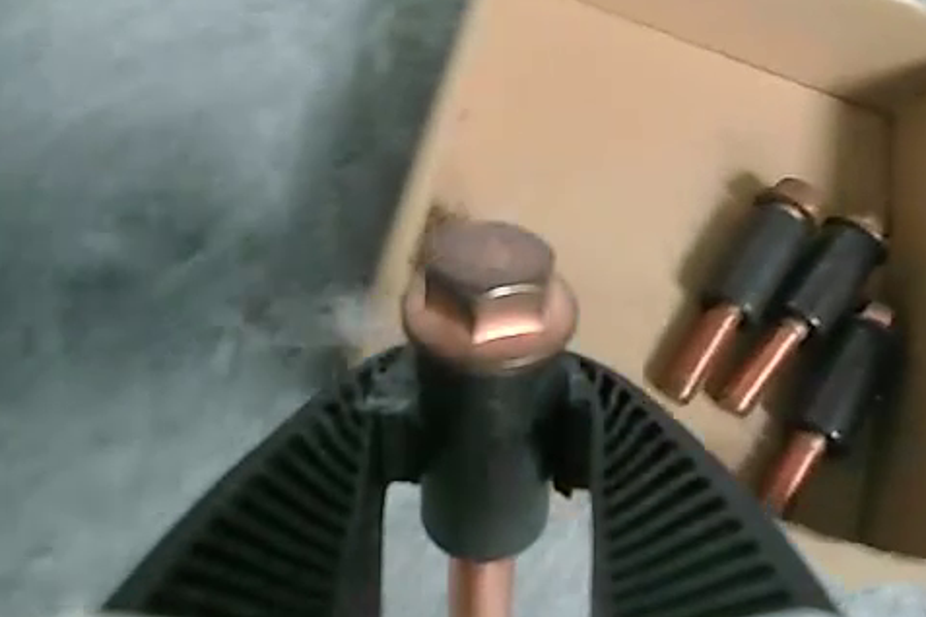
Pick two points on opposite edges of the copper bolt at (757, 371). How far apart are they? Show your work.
Actual size ~ 3.3 cm
Endpoints: (729, 409), (797, 319)
Size in the image = sqrt((797 - 729)**2 + (409 - 319)**2) = 113 px
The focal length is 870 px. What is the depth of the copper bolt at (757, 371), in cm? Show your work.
Distance = focal length * actual size / size in the image = 870 * 3.3 / 113 = 25.4 cm
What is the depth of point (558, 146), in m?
0.27
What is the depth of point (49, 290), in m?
0.21
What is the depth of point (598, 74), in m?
0.28
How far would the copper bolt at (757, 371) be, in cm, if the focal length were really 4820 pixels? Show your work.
Distance = focal length * actual size / size in the image = 4820 * 3.3 / 113 = 140.8 cm
